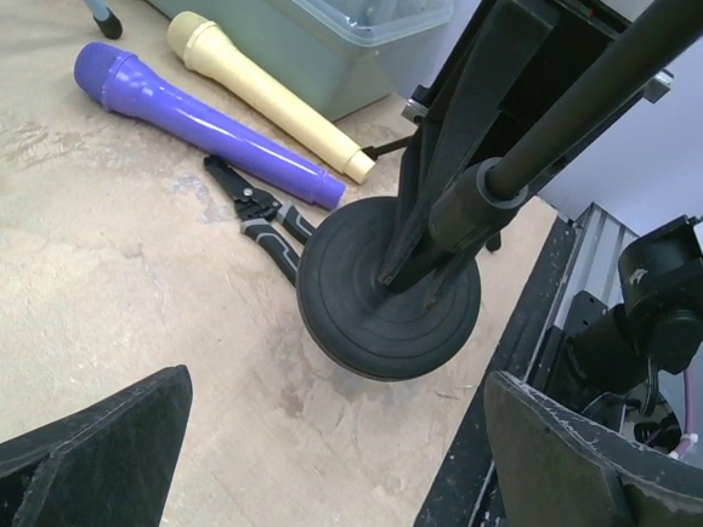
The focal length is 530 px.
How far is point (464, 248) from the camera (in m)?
0.20
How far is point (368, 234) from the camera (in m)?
0.29
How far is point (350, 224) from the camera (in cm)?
29.4
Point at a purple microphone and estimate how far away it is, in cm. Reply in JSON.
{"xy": [118, 79], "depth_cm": 40.6}
